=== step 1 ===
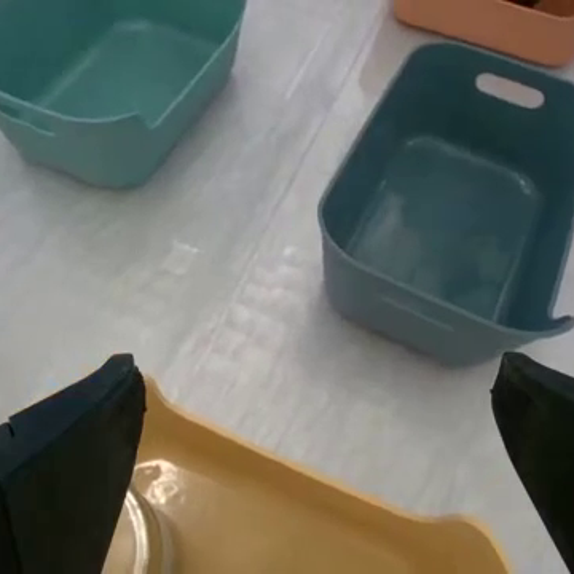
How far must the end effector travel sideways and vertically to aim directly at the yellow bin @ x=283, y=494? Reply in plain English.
Approximately 0.004m to the left and 0.136m down.
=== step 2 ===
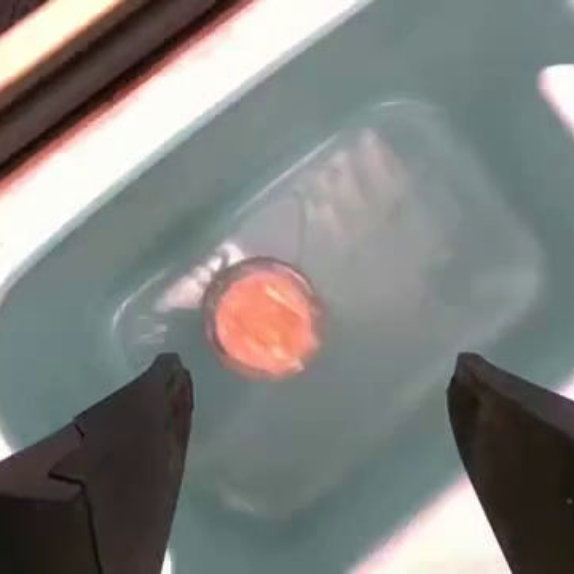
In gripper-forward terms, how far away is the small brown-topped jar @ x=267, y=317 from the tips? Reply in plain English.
Approx. 0.041m.
